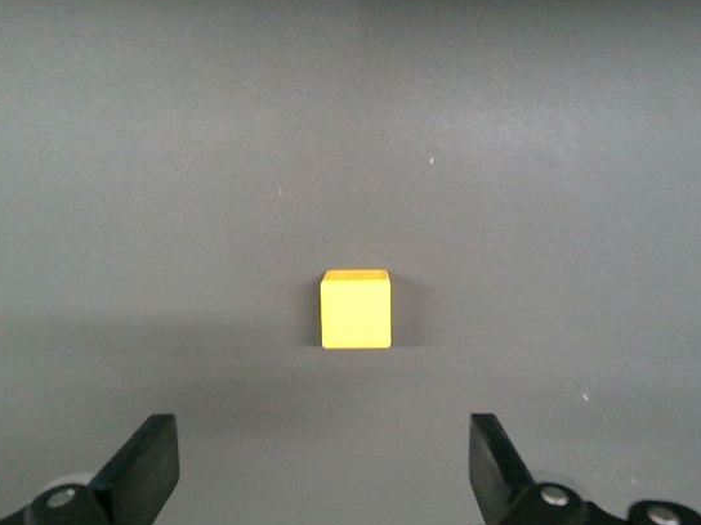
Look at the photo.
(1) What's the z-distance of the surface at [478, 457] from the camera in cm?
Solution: 13.8 cm.
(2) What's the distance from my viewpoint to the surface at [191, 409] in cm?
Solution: 42.2 cm.
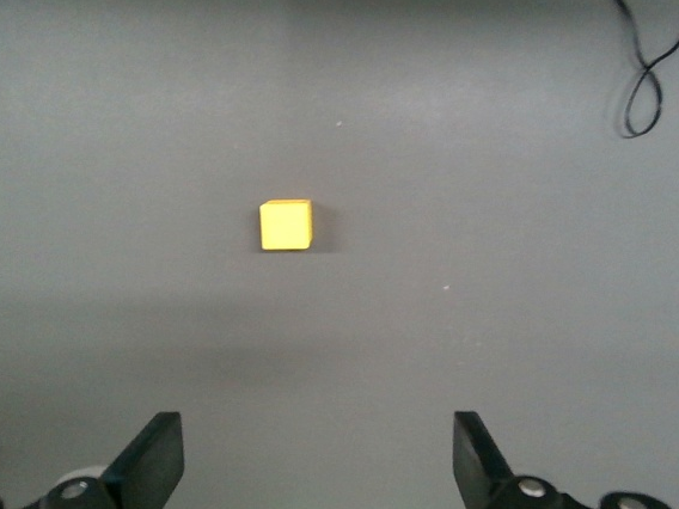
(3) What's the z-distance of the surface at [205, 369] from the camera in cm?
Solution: 59.2 cm.
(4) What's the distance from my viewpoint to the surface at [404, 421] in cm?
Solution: 60.3 cm.
